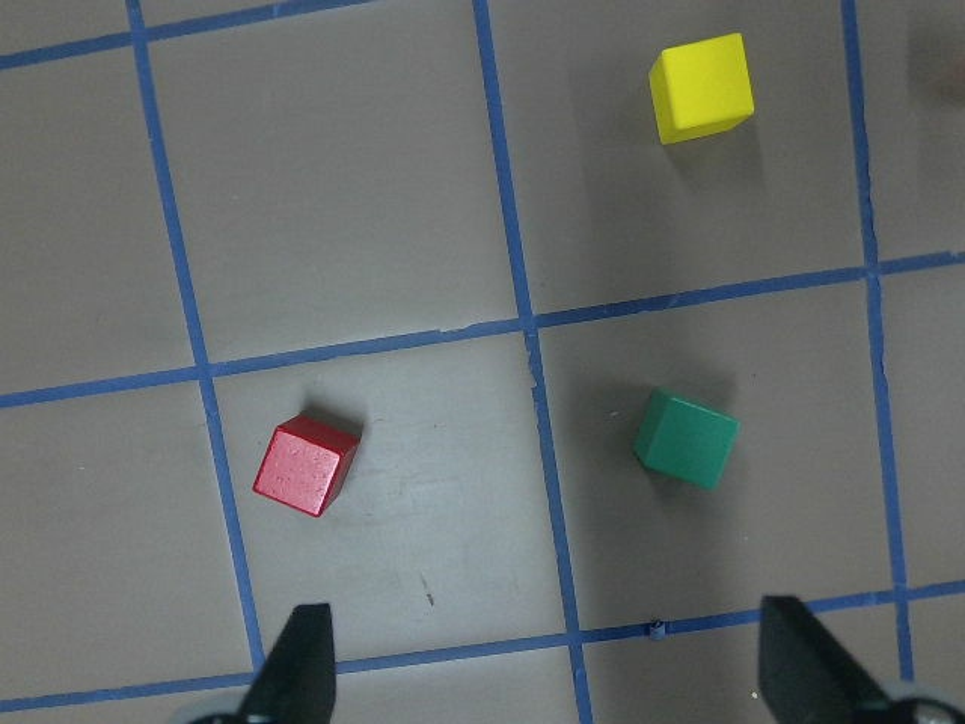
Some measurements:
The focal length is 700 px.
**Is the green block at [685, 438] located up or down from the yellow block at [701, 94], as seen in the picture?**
down

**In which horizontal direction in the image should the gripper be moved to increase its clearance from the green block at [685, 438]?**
left

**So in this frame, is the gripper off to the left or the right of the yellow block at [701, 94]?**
left

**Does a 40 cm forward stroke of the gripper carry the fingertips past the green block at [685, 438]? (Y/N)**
Y

